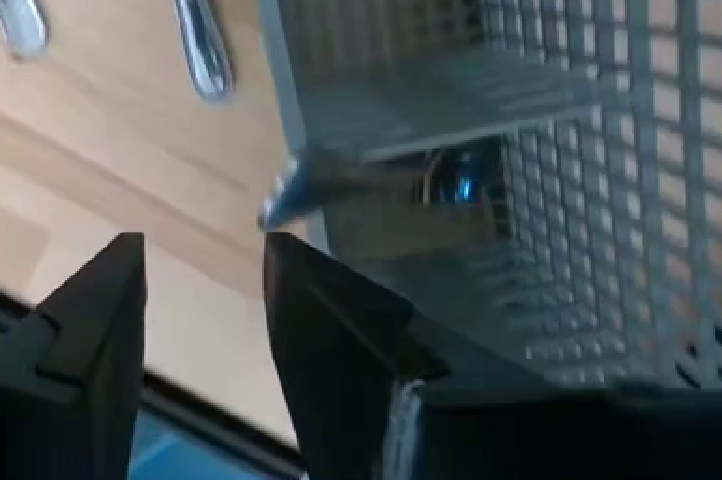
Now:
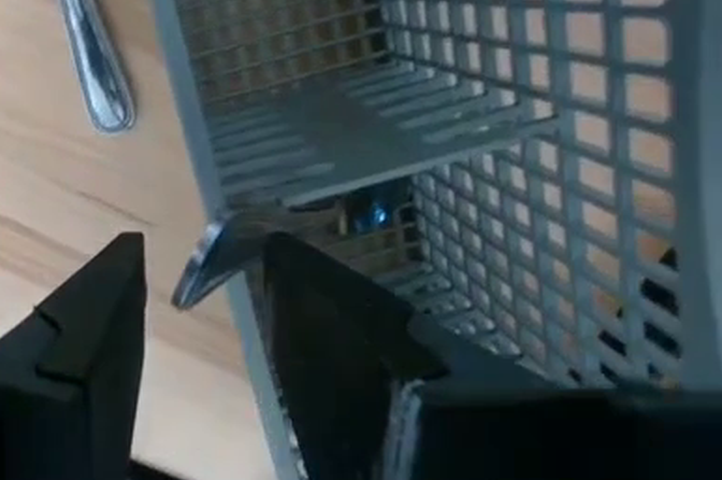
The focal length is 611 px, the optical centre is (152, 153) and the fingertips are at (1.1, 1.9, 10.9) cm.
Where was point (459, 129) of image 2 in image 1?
[537, 99]
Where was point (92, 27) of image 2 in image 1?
[198, 3]
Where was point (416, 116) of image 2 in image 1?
[497, 87]
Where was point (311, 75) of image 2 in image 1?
[404, 52]
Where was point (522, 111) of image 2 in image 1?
[604, 84]
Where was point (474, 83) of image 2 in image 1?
[561, 59]
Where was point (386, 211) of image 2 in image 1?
[472, 186]
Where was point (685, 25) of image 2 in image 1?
out of view
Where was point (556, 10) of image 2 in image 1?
out of view
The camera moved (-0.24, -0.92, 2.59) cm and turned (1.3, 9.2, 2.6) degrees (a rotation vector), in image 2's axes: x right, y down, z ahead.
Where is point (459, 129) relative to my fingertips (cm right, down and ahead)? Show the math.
Same point in image 1: (537, 99)
Lens distortion: small
Corrected for the turn = (537, 99) rotated by (-1.3, -9.2, -2.6) degrees = (409, 103)
Shift in x = 409 - 459 = -50 px
Pixels from centre = 409 - 152 = 257 px
Depth = (focal length * move right - pixels from centre * move ahead) / shift = (611 * (-0.24) - 257 * 2.59) / (-50) = (-146.64 - 665.63) / (-50) = -812.27 / (-50) = 16.2 cm
Right of the camera = (x - centre x) * depth / focal length = (459 - 152) * 16.2 / 611 = 8.1 cm
Down from the camera = (y - centre y) * depth / focal length = (129 - 153) * 16.2 / 611 = -0.6 cm
Offset = (right, down, depth) - fingertips = (8.1, -0.6, 16.2) - (1.1, 1.9, 10.9) = (7.0, -2.5, 5.3) cm
Would closing now pinch that exact spot? no
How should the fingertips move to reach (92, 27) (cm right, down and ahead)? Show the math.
Same point in image 1: (198, 3)
Lens distortion: small
Corrected for the turn = (198, 3) rotated by (-1.3, -9.2, -2.6) degrees = (93, 18)
Shift in y = 18 - 27 = -9 px, too small to triangulate
Estimated depth ≈ 24.0 cm
Right of the camera = (x - centre x) * depth / focal length = (92 - 152) * 24.0 / 611 = -2.4 cm
Down from the camera = (y - centre y) * depth / focal length = (27 - 153) * 24.0 / 611 = -4.9 cm
Offset = (right, down, depth) - fingertips = (-2.4, -4.9, 24.0) - (1.1, 1.9, 10.9) = (-3.5, -6.8, 13.1) cm
Would closing now pinch that exact spot? no
